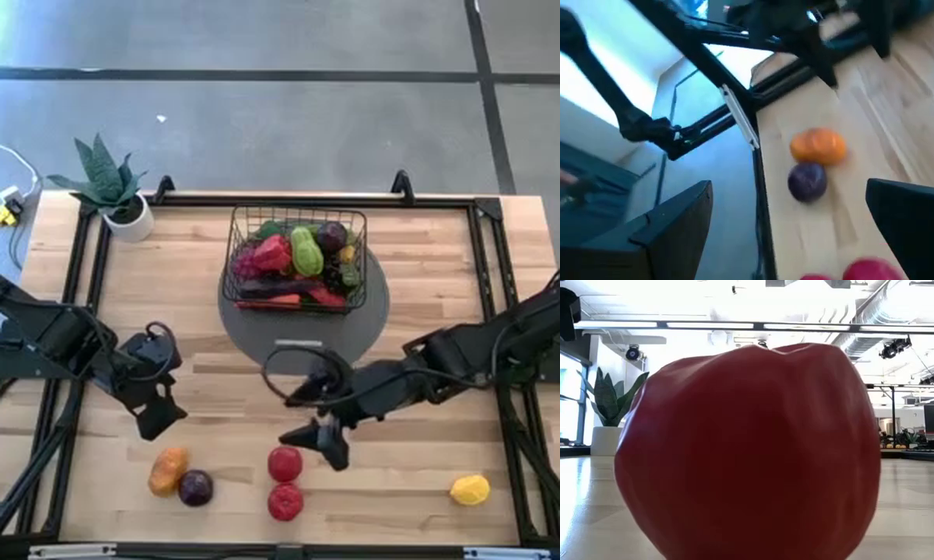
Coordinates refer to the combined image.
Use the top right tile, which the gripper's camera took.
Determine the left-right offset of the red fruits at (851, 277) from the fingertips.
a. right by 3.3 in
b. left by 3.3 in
a
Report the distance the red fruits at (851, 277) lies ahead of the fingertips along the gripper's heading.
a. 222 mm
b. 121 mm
b
